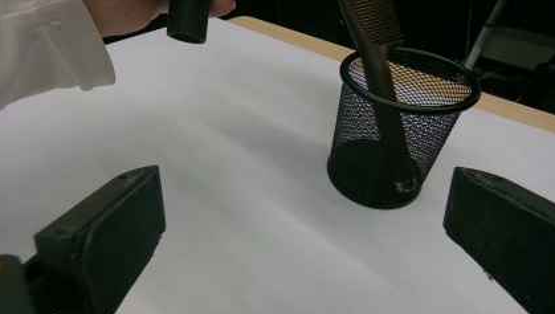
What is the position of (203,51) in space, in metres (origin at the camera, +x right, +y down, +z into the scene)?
(-0.114, -0.164, 0.443)

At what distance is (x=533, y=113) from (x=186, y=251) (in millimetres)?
450

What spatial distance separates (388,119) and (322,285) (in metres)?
0.114

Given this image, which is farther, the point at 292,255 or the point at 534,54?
the point at 534,54

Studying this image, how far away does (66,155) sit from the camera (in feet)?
0.889

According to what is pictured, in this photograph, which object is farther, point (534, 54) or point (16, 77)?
point (534, 54)

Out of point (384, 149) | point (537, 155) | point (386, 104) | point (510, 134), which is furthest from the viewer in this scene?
point (510, 134)

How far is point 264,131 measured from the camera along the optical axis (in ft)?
0.993

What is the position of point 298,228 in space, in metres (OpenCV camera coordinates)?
(0.016, 0.054, 0.218)

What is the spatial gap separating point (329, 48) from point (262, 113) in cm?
24.5

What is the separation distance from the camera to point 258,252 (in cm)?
20.3

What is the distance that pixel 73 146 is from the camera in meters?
0.280

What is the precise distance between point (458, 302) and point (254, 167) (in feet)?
0.587

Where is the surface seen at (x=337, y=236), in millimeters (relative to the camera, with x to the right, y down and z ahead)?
(44, 59, 213)

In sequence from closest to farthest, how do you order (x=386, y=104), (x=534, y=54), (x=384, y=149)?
(x=386, y=104) → (x=384, y=149) → (x=534, y=54)

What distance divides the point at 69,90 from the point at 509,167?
491 mm

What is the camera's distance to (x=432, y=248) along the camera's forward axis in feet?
0.678

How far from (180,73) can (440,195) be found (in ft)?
1.117

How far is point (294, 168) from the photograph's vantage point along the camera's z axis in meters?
0.264

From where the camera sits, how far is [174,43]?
1.514ft

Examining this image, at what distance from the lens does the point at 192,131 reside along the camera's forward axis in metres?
0.301

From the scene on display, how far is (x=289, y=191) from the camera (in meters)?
0.244

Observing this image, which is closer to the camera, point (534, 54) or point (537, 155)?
point (537, 155)
